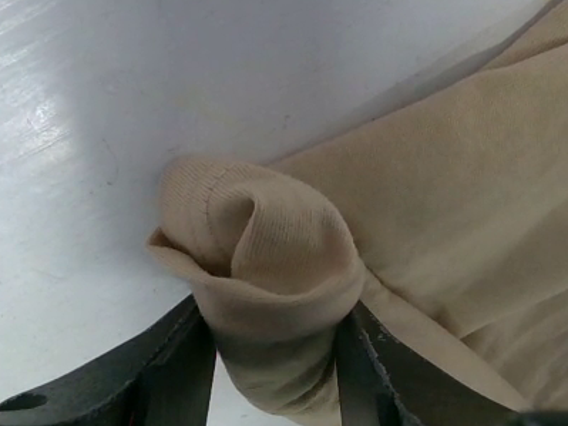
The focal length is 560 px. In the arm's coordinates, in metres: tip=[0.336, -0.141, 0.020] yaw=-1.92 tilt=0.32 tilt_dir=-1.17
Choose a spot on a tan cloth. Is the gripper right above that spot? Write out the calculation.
Tan cloth: pixel (543, 224)
Spot straight below the gripper: (276, 302)
Offset right in the picture ≈ 0.080 m
Offset up in the picture ≈ 0.010 m
Picture right, in the arm's axes = (cos(yaw), sin(yaw)) = (cos(-1.92), sin(-1.92)) = (-0.342, -0.940)
Picture up, in the arm's axes = (-sin(yaw), cos(yaw)) = (0.940, -0.342)
Move = offset right × picture right + offset up × picture up = 0.080 × (-0.342, -0.940) + 0.010 × (0.940, -0.342) = (-0.018, -0.079) m
Goal = tip + move = (0.336, -0.141) + (-0.018, -0.079) = (0.318, -0.220) m
Distance to move = √((-0.018)² + (-0.079)²) = 0.081 m
Lined up (within 0.02 m)? 0.081 ≥ 0.02, so no
